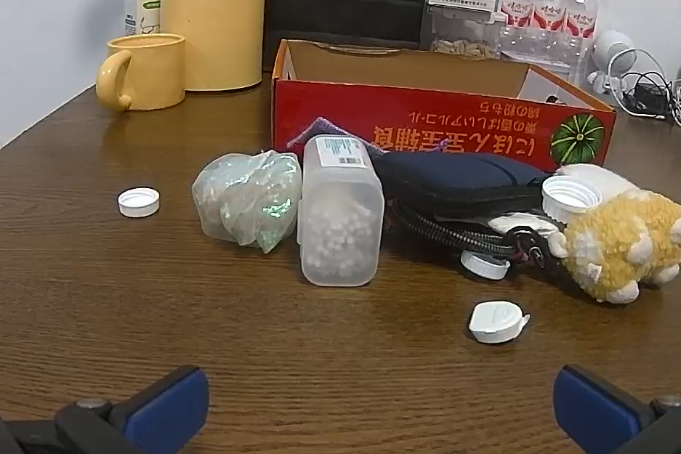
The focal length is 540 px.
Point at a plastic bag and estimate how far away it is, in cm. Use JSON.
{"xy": [246, 198], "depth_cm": 29.8}
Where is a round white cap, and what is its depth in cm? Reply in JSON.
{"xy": [496, 322], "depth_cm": 27.0}
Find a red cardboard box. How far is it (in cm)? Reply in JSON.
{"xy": [404, 99], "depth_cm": 45.2}
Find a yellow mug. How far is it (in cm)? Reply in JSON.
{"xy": [141, 73], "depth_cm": 54.4}
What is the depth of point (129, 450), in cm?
7.4
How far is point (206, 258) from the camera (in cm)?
31.7
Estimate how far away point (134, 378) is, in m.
0.222
